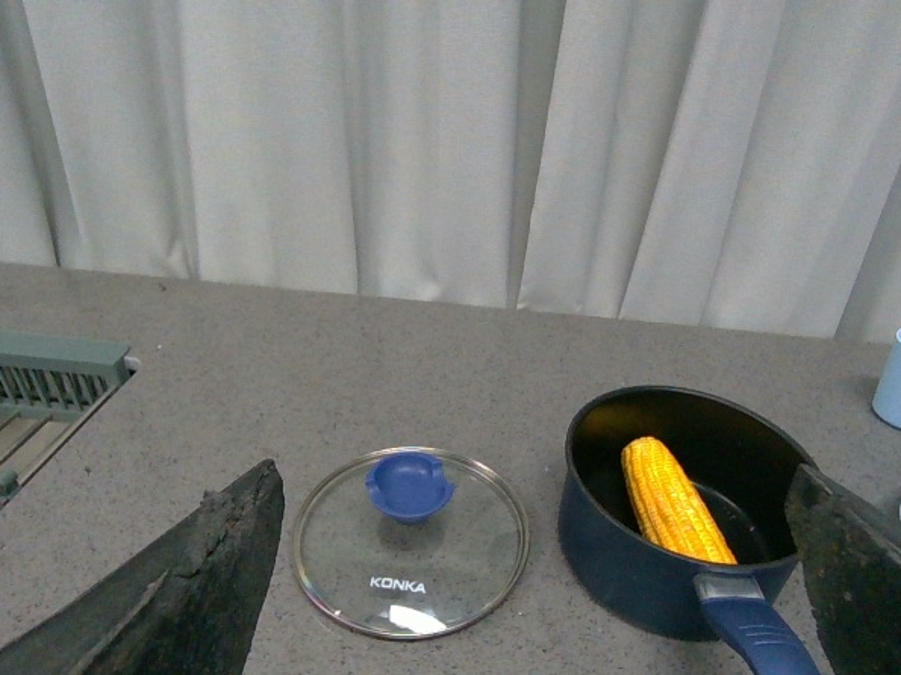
### Move the jaws to point at the lid at column 411, row 542: how far each way (centimeters)?
The offset is 5.5 cm to the left and 25.3 cm down.

### How far forward is the corn at column 674, row 503, measured from the fingertips along where the gripper points (centimeters)?
Roughly 22.3 cm.

### Do we move right or left to line up with the pot at column 659, row 583?
That's right.

